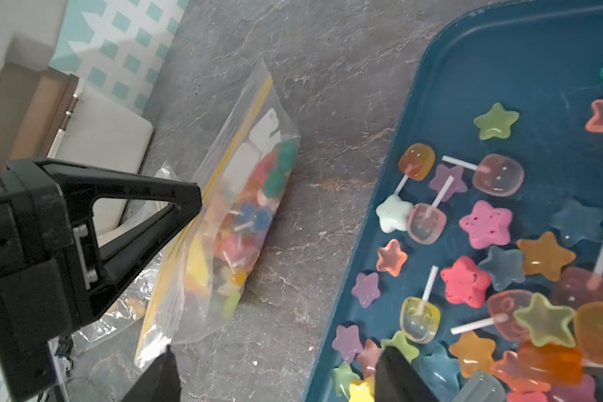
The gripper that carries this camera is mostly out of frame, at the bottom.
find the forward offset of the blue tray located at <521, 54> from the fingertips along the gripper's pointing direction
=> To be level with the blue tray located at <521, 54>, the gripper must still advance 16.5 centimetres.
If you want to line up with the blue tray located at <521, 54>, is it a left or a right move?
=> The blue tray located at <521, 54> is positioned to the gripper's right.
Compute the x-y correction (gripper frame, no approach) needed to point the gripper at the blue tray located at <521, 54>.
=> To center the blue tray located at <521, 54> on the tool axis, the gripper moves 15.5 centimetres to the right and 6.1 centimetres up.
